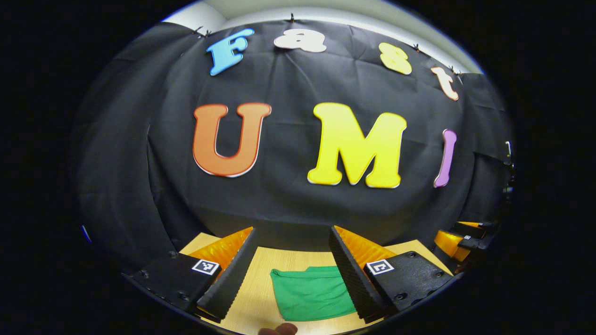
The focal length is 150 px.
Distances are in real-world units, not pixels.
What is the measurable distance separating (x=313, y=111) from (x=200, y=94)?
1.507 ft

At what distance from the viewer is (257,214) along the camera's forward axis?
1.611 feet

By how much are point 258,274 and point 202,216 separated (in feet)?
1.103

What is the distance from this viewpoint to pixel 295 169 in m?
0.475

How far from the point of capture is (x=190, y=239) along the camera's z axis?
0.519 m

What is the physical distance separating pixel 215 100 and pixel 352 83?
1.688 ft

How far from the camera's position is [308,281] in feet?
1.203

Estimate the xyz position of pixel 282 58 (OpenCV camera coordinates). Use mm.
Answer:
(-61, -484, 437)

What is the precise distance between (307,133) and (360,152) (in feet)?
0.615

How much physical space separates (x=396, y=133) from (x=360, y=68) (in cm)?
33.2

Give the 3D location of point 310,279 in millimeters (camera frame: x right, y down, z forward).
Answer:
(45, 432, 375)

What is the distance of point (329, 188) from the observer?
486mm

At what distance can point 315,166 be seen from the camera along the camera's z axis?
1.563ft

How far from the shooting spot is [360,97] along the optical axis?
0.454 metres

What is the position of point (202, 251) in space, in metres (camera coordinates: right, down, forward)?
(-0.068, 0.068, 0.075)

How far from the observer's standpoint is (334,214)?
1.626 ft

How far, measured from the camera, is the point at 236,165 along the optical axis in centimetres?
47.0

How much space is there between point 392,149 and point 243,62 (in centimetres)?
68.6
